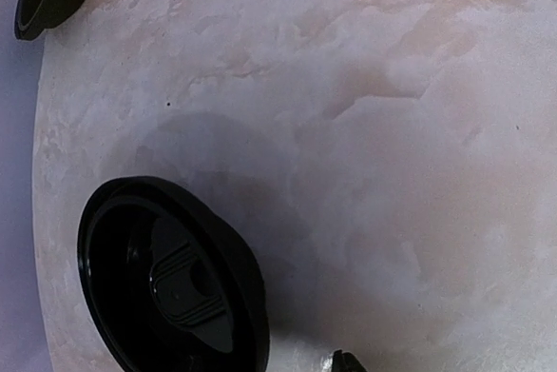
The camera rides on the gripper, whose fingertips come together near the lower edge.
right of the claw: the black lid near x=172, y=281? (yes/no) No
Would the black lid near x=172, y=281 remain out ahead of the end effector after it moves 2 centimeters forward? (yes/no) Yes
